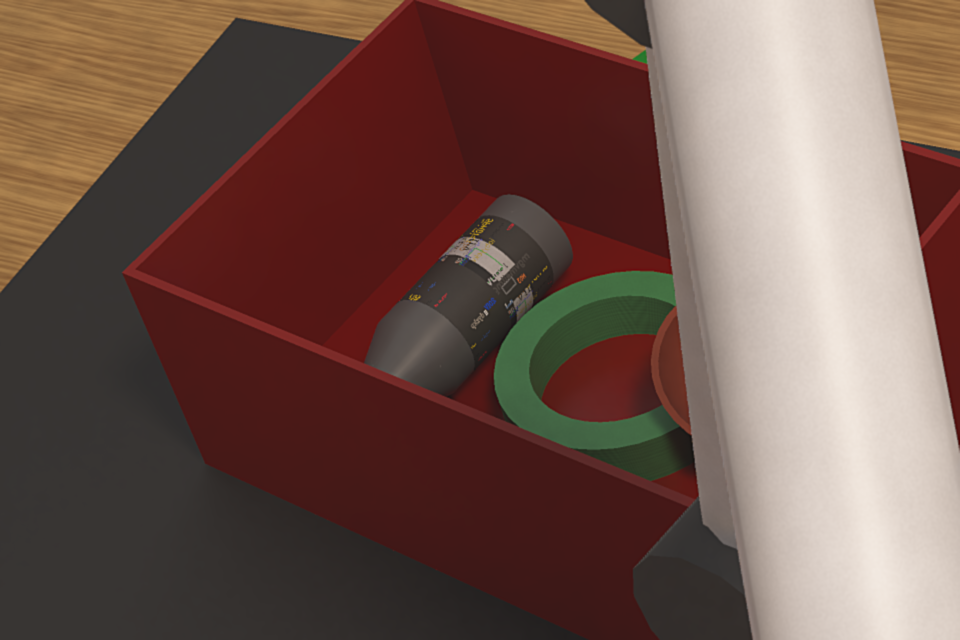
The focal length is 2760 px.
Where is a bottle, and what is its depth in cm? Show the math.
Location: (472, 296)
Endpoints: (432, 266), (506, 335)
Size in pixels = √((506 − 432)² + (335 − 266)²) = 101 px
True size ≈ 4.5 cm
Depth = focal length × true size / size in pixels = 2760 × 4.5 / 101 = 123.0 cm
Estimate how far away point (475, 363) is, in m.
1.219
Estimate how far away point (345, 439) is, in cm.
113.3
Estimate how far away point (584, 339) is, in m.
1.231
